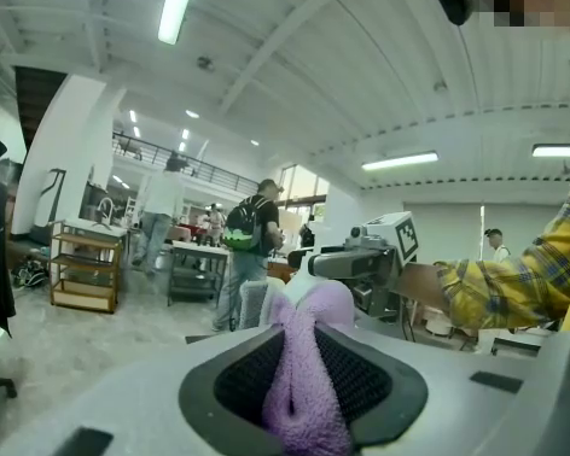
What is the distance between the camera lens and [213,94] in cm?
235.0

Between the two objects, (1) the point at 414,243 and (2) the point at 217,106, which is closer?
(1) the point at 414,243

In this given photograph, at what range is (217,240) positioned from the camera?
319.2cm

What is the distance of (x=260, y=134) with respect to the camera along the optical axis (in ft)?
9.862

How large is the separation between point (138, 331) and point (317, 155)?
388.0 centimetres

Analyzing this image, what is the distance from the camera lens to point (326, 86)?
1.891m

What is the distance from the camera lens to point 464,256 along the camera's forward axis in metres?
2.764

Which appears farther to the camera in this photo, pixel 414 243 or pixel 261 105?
pixel 261 105

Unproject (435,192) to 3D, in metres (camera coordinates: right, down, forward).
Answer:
(3.328, -0.827, 3.321)

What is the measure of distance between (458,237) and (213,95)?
5.259m

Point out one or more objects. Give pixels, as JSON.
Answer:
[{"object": "purple cloth", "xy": [306, 402]}]

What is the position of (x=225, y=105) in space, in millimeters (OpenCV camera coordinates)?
(-864, -1752, 2298)

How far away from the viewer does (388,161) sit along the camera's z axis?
97.75 inches

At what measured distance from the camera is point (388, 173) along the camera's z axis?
11.761 feet

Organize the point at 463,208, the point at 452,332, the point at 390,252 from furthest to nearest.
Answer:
1. the point at 463,208
2. the point at 452,332
3. the point at 390,252

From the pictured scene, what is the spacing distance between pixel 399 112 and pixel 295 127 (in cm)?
163.0

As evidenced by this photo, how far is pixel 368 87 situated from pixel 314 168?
2.103 meters

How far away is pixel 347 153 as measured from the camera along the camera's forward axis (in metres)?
3.026
